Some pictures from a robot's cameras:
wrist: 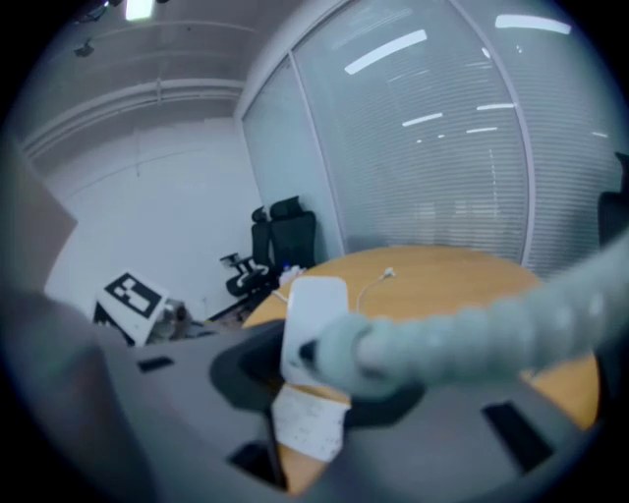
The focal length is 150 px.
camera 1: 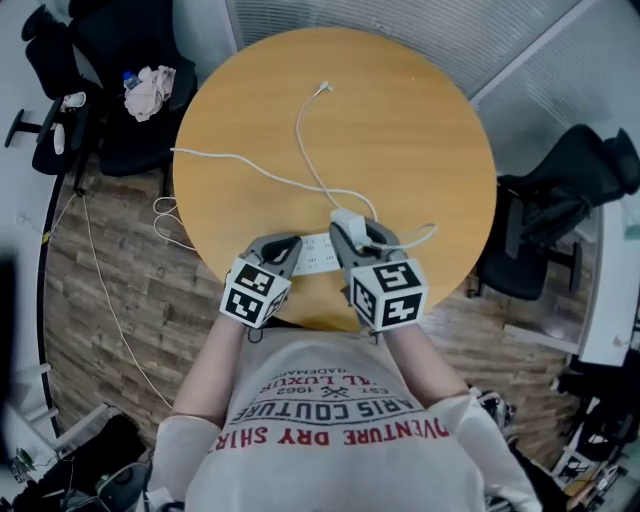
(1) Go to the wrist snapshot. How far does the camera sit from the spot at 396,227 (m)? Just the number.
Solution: 0.77
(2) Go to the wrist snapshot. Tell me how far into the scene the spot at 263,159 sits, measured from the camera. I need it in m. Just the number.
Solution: 1.39
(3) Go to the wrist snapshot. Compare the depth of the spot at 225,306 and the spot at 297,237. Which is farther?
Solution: spot at 225,306
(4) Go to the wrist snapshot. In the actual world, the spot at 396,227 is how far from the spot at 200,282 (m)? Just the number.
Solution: 2.03
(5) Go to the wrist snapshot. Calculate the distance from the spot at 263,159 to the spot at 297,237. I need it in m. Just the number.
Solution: 0.96
